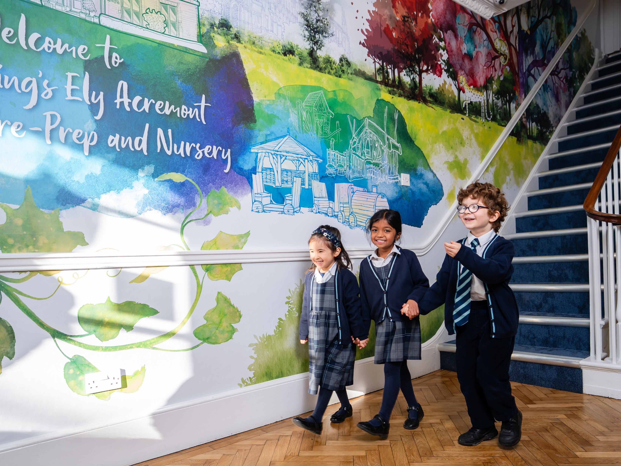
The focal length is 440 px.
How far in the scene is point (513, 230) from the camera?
159 inches

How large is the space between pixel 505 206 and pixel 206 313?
1436 millimetres

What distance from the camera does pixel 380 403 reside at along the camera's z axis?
251 centimetres

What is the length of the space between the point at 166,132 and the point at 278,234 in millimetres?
756

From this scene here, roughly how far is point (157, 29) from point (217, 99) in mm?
388

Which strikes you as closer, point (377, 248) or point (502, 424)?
point (502, 424)

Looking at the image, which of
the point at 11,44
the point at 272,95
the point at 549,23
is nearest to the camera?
the point at 11,44

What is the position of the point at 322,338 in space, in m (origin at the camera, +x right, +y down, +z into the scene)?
(0.06, 0.52, 2.18)

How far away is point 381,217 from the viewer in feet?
7.21

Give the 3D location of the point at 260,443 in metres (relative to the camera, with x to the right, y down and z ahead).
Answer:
(-0.23, 0.95, 1.99)

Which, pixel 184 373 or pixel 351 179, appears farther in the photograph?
pixel 351 179

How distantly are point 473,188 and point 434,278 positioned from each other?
150 cm

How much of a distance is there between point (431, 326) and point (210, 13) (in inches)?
95.1

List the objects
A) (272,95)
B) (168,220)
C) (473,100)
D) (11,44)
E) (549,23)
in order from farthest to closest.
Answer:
(549,23)
(473,100)
(272,95)
(168,220)
(11,44)

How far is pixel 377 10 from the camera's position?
9.66 feet

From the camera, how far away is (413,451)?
186 cm

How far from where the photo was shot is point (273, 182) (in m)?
2.34

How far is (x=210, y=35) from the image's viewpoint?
211 centimetres

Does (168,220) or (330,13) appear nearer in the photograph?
(168,220)

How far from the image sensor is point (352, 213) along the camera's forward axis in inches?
108

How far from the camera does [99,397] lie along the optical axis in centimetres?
176

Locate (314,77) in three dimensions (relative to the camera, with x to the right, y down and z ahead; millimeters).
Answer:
(24, -900, 2555)

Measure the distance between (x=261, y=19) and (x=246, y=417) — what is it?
6.61 feet
